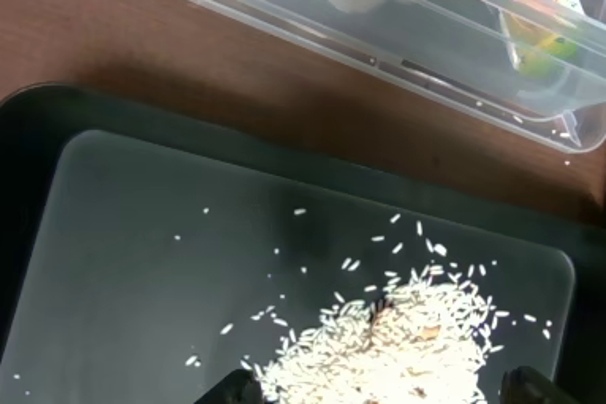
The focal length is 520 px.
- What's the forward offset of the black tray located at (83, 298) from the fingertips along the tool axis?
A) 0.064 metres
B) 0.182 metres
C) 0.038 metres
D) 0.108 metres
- D
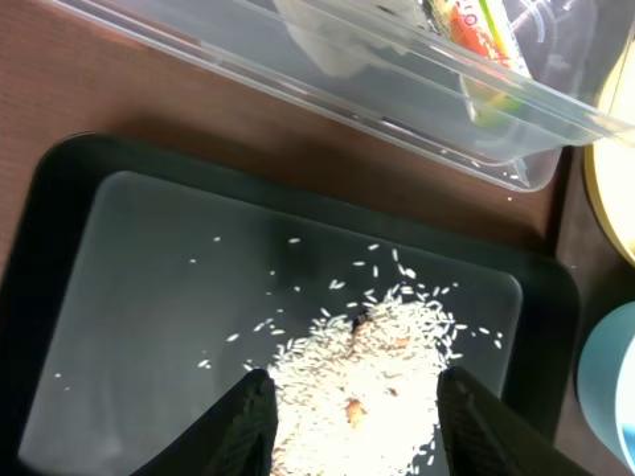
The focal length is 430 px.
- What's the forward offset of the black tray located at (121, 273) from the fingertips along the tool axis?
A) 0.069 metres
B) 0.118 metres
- B
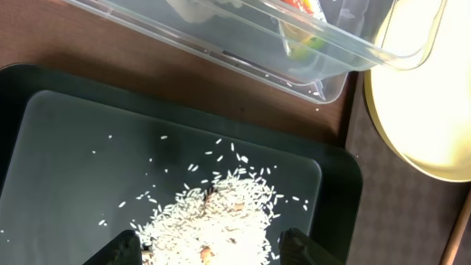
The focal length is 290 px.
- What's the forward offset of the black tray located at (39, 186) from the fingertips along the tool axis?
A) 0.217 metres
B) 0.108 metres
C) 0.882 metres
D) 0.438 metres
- B
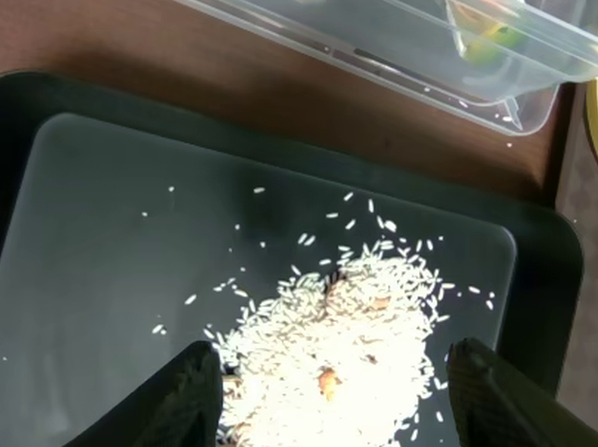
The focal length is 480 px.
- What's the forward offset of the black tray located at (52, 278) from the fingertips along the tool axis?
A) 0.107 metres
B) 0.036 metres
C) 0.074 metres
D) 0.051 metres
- A
